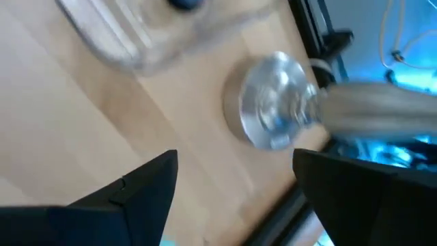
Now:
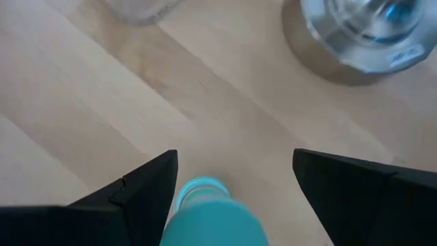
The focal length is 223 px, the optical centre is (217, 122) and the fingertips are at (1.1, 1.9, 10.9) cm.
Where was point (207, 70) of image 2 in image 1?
[161, 117]
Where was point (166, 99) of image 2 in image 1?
[122, 135]
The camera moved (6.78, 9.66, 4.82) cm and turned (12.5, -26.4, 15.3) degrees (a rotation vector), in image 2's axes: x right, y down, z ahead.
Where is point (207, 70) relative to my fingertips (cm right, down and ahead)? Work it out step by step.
Match in image 1: (161, 117)
Lens distortion: small
With the camera's turn undone = (161, 117) rotated by (-12.5, 26.4, -15.3) degrees = (272, 168)
Shift in y = 168 - 70 = 98 px
Pixels from centre = 168 - 122 = 46 px
Depth = (focal length * move down - pixels from centre * move ahead) / shift = (223 * 9.66 - 46 * 4.82) / 98 = (2154.18 - 221.72) / 98 = 1932.46 / 98 = 19.7 cm
Right of the camera = (x - centre x) * depth / focal length = (207 - 217) * 19.7 / 223 = -0.9 cm
Down from the camera = (y - centre y) * depth / focal length = (70 - 122) * 19.7 / 223 = -4.6 cm
From the fingertips = (right, down, depth) - fingertips = (-0.9, -4.6, 19.7) - (1.1, 1.9, 10.9) = (-2.0, -6.5, 8.8) cm
Between the fingers? no
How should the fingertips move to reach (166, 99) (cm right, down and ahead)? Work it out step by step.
Match in image 1: (122, 135)
Lens distortion: small
With the camera's turn undone = (122, 135) rotated by (-12.5, 26.4, -15.3) degrees = (240, 193)
Shift in y = 193 - 99 = 94 px
Pixels from centre = 193 - 122 = 71 px
Depth = (focal length * move down - pixels from centre * move ahead) / shift = (223 * 9.66 - 71 * 4.82) / 94 = (2154.18 - 342.22) / 94 = 1811.96 / 94 = 19.3 cm
Right of the camera = (x - centre x) * depth / focal length = (166 - 217) * 19.3 / 223 = -4.4 cm
Down from the camera = (y - centre y) * depth / focal length = (99 - 122) * 19.3 / 223 = -2.0 cm
From the fingertips = (right, down, depth) - fingertips = (-4.4, -2.0, 19.3) - (1.1, 1.9, 10.9) = (-5.5, -3.9, 8.4) cm
Between the fingers? no
